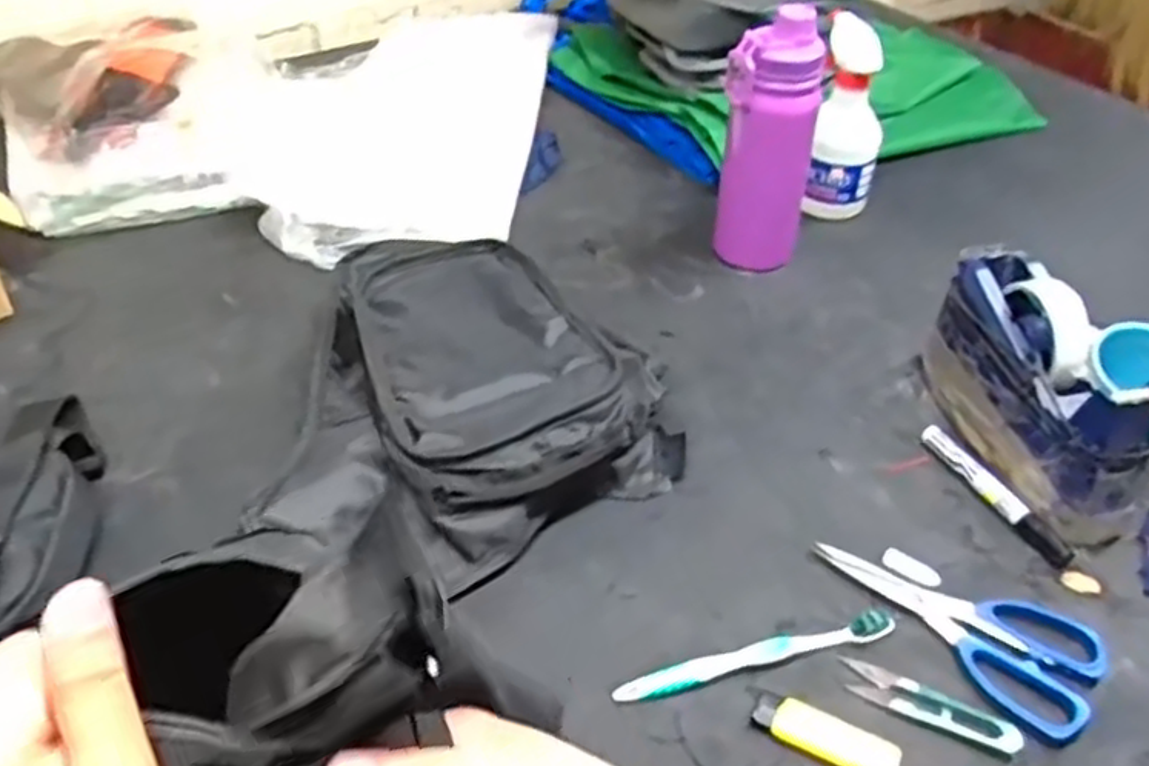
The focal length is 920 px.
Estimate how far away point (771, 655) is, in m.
0.549
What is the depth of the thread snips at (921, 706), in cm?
53.8
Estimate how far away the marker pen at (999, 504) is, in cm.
66.0
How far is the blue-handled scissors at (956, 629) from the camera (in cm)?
58.5
